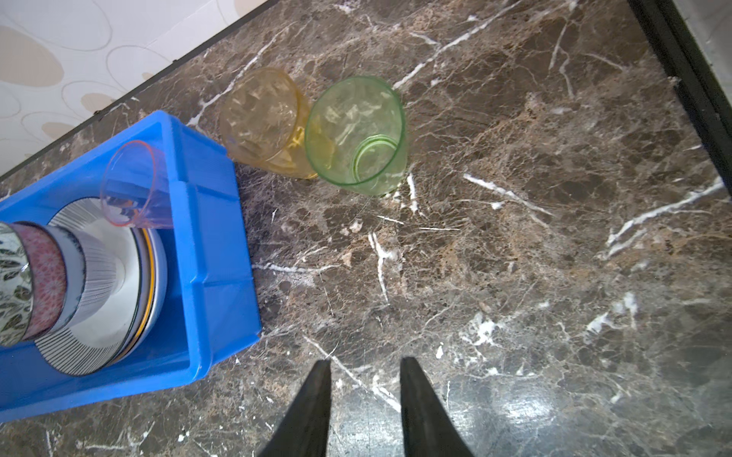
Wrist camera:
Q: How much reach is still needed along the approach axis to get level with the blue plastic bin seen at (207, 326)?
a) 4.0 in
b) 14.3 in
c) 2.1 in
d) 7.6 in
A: a)
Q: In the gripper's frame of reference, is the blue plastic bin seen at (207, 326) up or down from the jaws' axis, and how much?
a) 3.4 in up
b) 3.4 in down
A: b)
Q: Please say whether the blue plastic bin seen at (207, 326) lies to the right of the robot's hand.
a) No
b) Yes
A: a)
